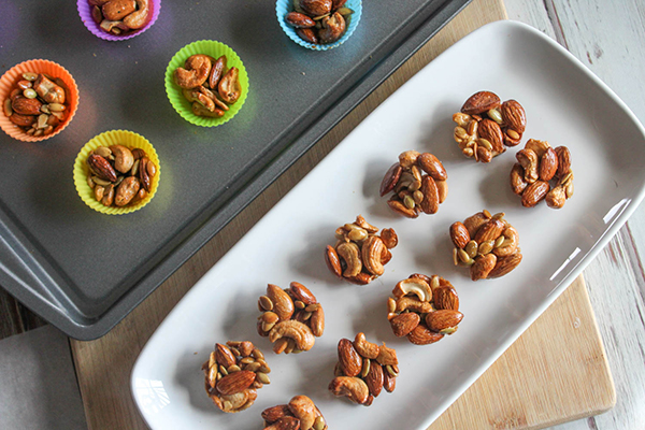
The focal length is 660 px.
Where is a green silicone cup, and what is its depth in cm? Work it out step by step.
Pixel: (177, 90)
Endpoints: (192, 123), (215, 41)
Size in the image = sqrt((215 - 192)^2 + (123 - 41)^2) = 85 px
Physical size: about 4.8 cm
Depth = focal length * physical size / size in the image = 660 * 4.8 / 85 = 37.3 cm
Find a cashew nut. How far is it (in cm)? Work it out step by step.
Pixel: (294, 333)
Endpoints: (272, 328), (315, 340)
Size in the image = sqrt((315 - 272)^2 + (340 - 328)^2) = 45 px
Physical size: about 2.5 cm
Depth = focal length * physical size / size in the image = 660 * 2.5 / 45 = 36.7 cm
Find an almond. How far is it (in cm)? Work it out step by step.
Pixel: (481, 103)
Endpoints: (461, 109), (499, 98)
Size in the image = sqrt((499 - 461)^2 + (109 - 98)^2) = 40 px
Physical size: about 2.3 cm
Depth = focal length * physical size / size in the image = 660 * 2.3 / 40 = 37.9 cm
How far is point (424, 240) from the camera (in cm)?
40.0
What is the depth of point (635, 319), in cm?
47.3
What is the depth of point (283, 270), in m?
0.393
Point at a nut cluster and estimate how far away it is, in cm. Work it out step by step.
Pixel: (424, 309)
Endpoints: (387, 311), (458, 306)
Size in the image = sqrt((458 - 387)^2 + (311 - 306)^2) = 71 px
Physical size: about 4.1 cm
Depth = focal length * physical size / size in the image = 660 * 4.1 / 71 = 38.1 cm
